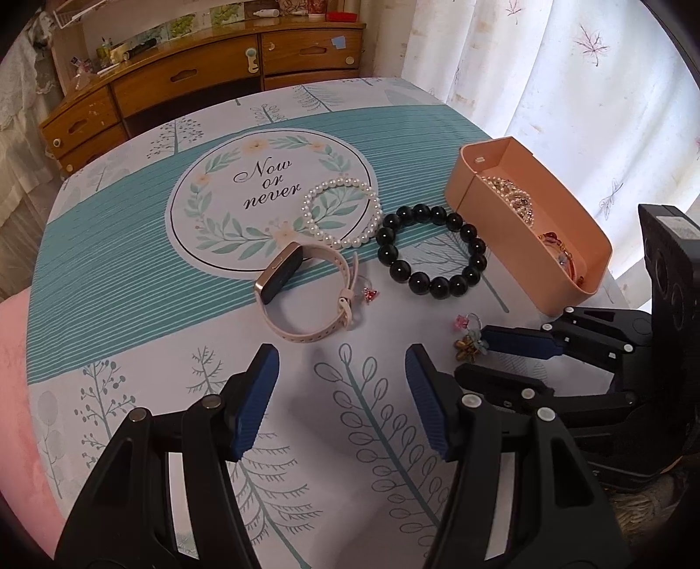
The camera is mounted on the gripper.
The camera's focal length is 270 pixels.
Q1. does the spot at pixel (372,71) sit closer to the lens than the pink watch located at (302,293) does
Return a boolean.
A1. false

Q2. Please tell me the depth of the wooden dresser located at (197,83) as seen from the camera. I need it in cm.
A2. 59.4 centimetres

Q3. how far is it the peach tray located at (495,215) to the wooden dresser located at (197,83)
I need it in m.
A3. 0.899 metres

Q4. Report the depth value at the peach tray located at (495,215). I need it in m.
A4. 0.192 metres

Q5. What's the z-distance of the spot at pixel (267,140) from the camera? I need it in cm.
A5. 27.2 centimetres

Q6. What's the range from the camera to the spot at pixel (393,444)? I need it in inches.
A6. 5.3 inches

